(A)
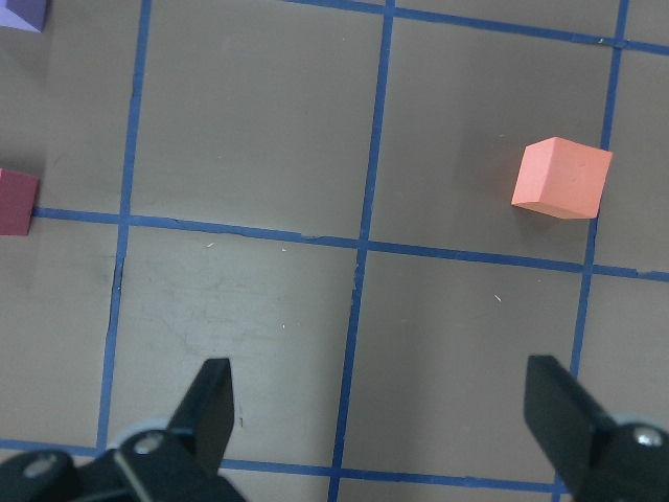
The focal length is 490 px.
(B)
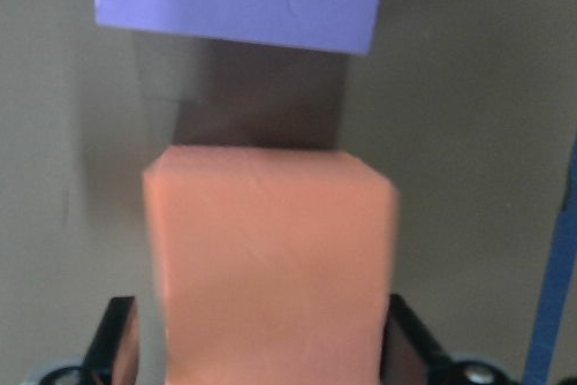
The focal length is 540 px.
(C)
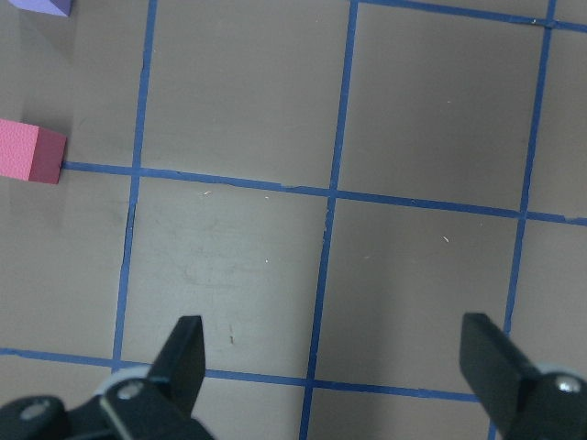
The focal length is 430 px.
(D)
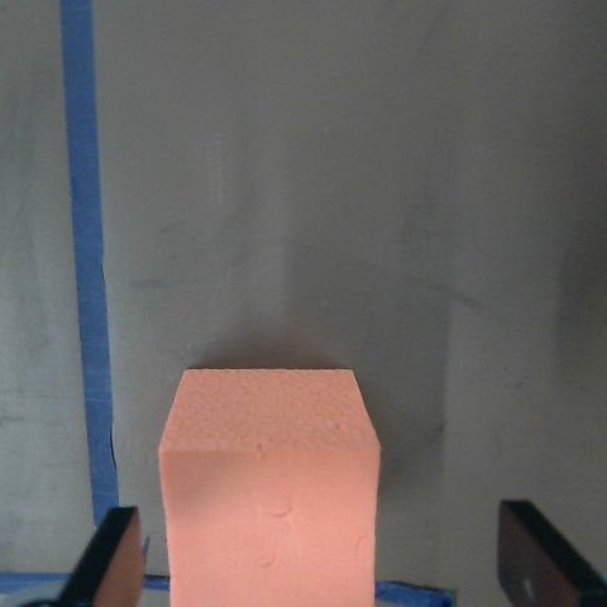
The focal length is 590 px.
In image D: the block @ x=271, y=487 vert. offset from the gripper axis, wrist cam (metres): up: 0.011
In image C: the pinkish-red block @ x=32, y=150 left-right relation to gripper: left
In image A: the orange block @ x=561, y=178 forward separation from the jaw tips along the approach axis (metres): 0.306
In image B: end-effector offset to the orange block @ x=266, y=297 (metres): right: 0.001, up: 0.016, back: 0.023
